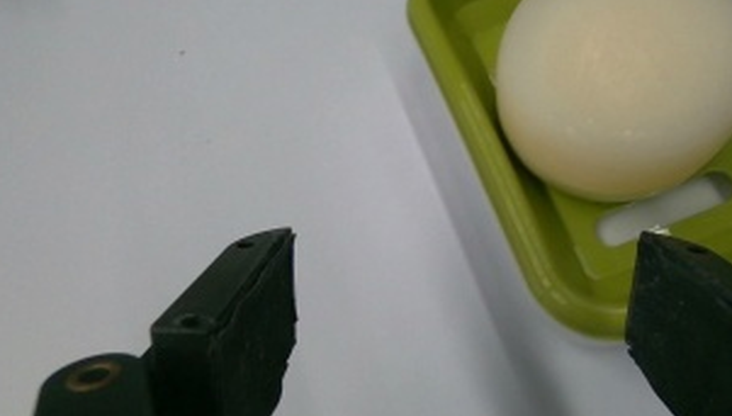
Prompt: Pixel (487, 259) and pixel (134, 139): which is further from the camera? Reply in plain English.
Response: Ranking pixel (487, 259) and pixel (134, 139) by depth, the farther comes out as pixel (134, 139).

Prompt: From the viewpoint of this shot, is pixel (665, 271) under 100 mm away?
Response: yes

Prompt: Which lies at a shorter distance from the camera: pixel (1, 400) or pixel (711, 137)? Reply in plain English.
Response: For pixel (1, 400) versus pixel (711, 137), closer to the camera is pixel (711, 137).

Prompt: Where along the depth axis is pixel (402, 13), counting from the camera? Reply in plain English.
Response: Looking through the camera, pixel (402, 13) is about 208 mm away.

